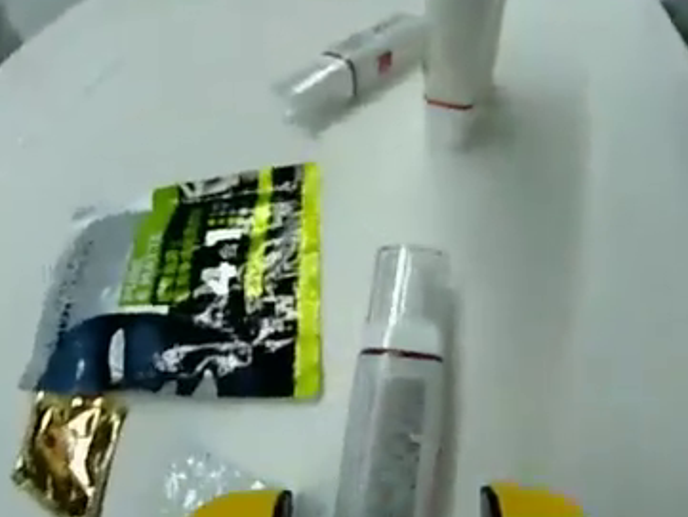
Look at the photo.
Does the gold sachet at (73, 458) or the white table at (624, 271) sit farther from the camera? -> That would be the white table.
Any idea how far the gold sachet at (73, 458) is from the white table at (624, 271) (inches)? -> Just about 11 in.
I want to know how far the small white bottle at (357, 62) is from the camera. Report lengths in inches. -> Estimated at 9 in.
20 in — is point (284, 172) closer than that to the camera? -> yep
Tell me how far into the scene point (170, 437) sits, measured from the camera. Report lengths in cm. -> Estimated at 14 cm.
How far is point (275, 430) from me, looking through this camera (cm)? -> About 14 cm from the camera.
